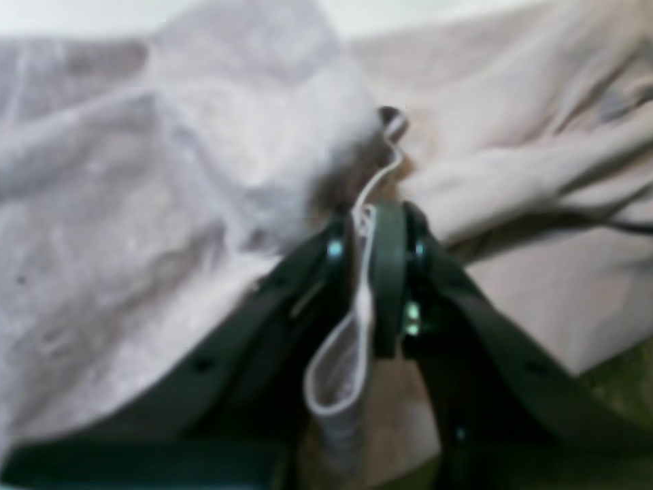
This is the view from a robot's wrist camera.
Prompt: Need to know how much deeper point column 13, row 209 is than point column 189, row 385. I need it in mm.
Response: 73 millimeters

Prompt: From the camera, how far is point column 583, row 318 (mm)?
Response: 157 millimeters

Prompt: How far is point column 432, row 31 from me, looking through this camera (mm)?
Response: 179 millimeters

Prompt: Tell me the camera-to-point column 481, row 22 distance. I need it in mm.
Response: 186 millimeters

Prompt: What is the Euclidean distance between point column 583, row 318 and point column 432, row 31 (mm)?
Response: 156 millimeters

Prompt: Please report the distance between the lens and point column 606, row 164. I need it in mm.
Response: 164 millimeters

